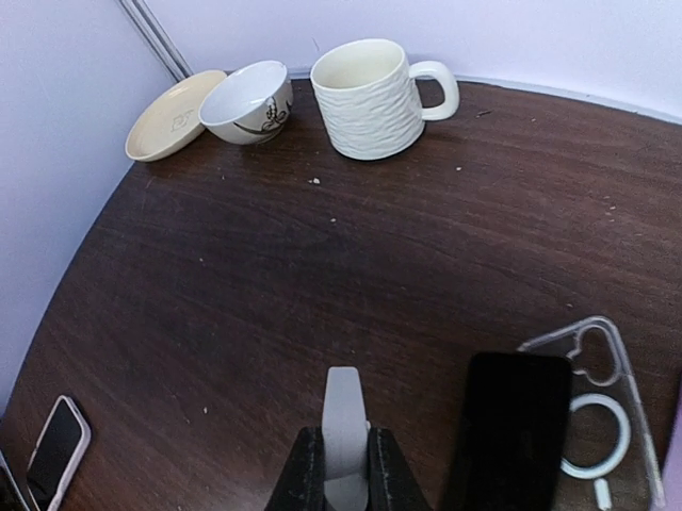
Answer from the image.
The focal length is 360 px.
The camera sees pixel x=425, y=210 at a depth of 30.1 centimeters.
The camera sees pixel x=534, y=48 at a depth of 31.7 centimeters.
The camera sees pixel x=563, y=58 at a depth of 30.7 centimeters.
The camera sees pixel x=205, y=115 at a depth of 38.2 centimeters.
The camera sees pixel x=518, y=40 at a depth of 31.9 centimeters.
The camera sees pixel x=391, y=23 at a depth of 37.2 centimeters.
